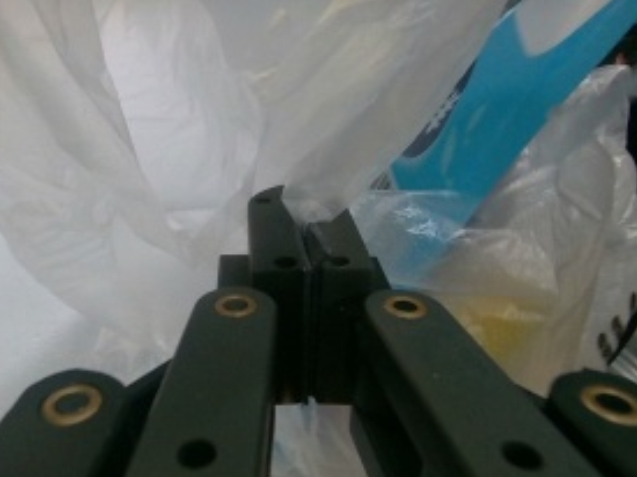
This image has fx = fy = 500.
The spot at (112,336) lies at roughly 26cm from the camera.
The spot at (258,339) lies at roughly 7cm from the camera.
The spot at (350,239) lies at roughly 10cm from the camera.
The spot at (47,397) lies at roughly 6cm from the camera.
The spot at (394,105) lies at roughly 12cm from the camera.
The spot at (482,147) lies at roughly 15cm from the camera.
